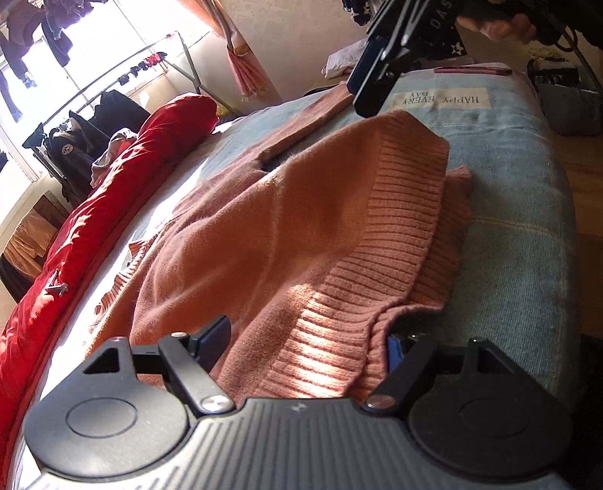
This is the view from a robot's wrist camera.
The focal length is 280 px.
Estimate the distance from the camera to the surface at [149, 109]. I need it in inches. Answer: Roughly 81.7 in
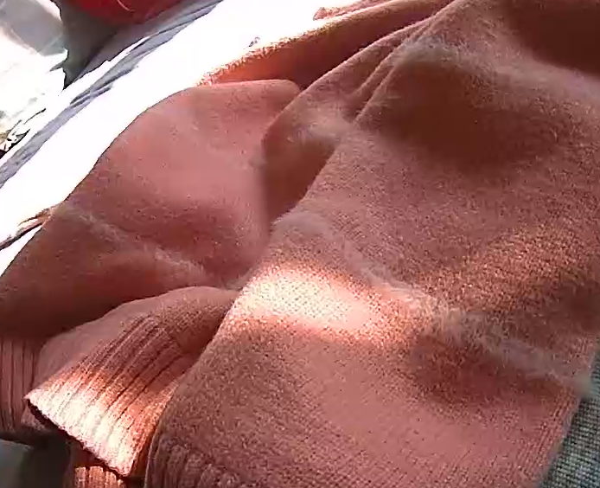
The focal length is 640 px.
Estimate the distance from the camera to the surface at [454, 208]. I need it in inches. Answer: Roughly 7.8 in
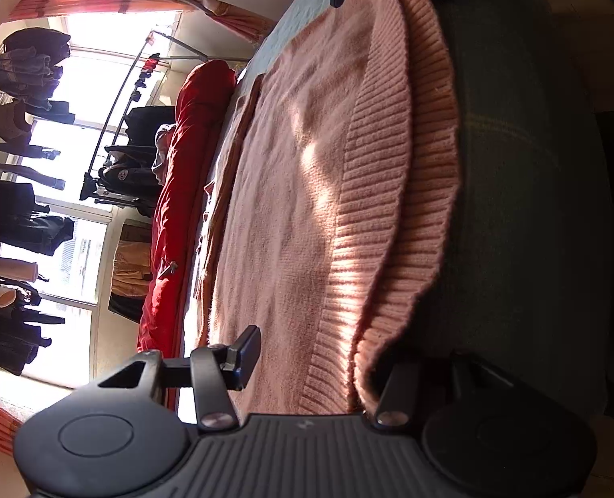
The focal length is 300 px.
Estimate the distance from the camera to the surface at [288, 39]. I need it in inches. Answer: Roughly 17.7 in
